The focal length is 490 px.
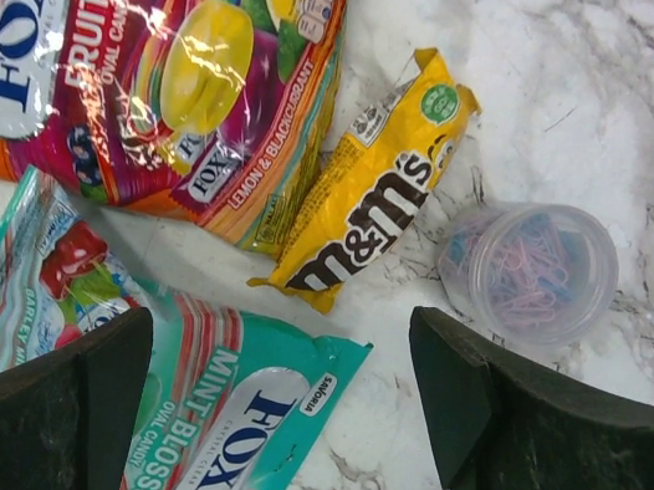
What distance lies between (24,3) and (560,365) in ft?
0.975

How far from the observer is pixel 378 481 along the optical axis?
254 millimetres

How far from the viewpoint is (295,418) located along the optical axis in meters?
0.218

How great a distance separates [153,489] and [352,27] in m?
0.226

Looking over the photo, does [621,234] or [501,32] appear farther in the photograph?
[621,234]

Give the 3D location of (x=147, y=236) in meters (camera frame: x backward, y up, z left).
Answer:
(-0.224, 0.004, 0.084)

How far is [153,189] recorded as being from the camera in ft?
0.642

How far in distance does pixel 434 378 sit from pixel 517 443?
0.146 feet

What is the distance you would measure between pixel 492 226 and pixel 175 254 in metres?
0.140

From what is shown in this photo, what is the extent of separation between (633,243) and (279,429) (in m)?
0.206

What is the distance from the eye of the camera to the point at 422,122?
0.197 metres

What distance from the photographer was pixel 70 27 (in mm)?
181

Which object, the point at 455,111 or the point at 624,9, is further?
the point at 624,9

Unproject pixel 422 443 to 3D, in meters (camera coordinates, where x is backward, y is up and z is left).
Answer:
(-0.256, -0.104, -0.050)

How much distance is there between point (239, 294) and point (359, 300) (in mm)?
59

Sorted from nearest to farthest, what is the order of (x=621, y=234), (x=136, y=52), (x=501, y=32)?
1. (x=136, y=52)
2. (x=501, y=32)
3. (x=621, y=234)

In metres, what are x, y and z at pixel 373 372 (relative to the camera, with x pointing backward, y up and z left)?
(-0.247, -0.064, -0.023)

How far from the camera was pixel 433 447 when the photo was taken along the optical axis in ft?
0.415

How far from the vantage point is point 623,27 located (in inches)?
9.84

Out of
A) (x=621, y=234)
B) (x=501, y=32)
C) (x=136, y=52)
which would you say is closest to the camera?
(x=136, y=52)

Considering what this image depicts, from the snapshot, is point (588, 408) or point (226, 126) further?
point (226, 126)

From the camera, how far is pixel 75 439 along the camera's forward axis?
0.092m

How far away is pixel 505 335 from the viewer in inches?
8.01
